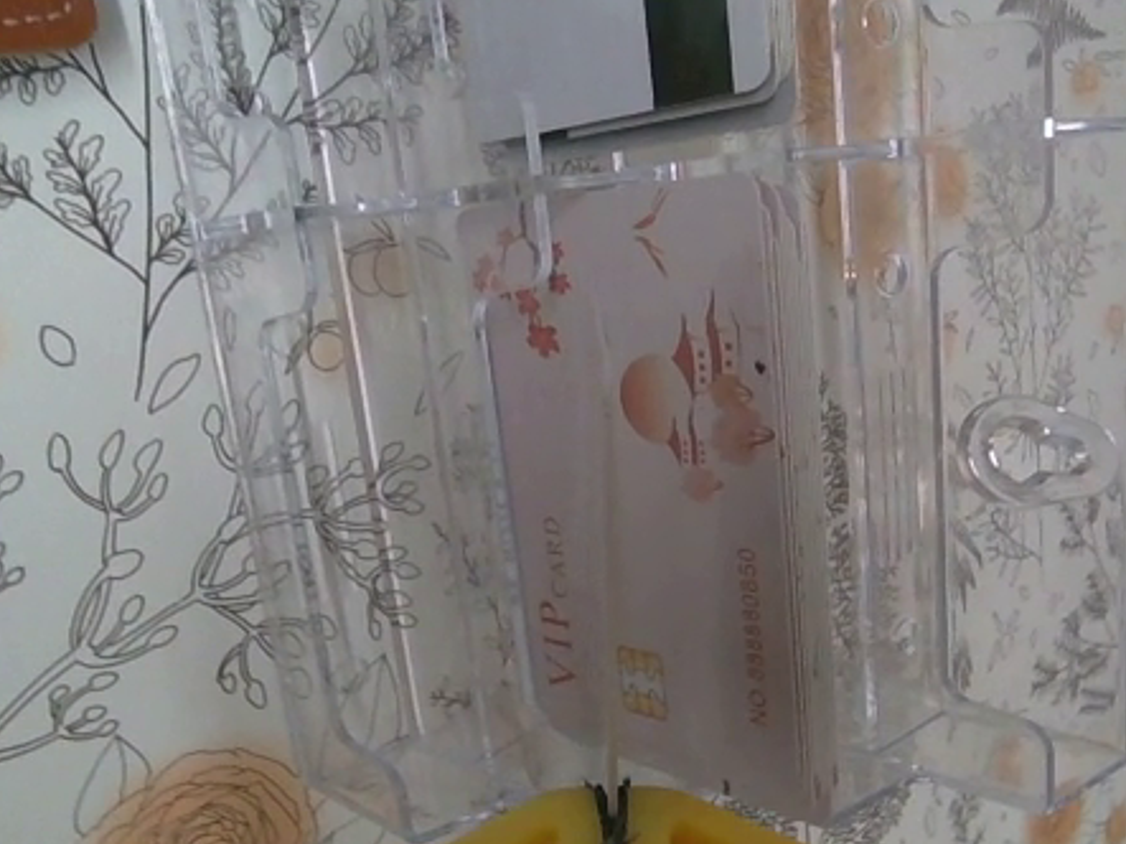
Measured end to end, the pale pink credit card located at column 634, row 362 is approximately 8.6 cm.
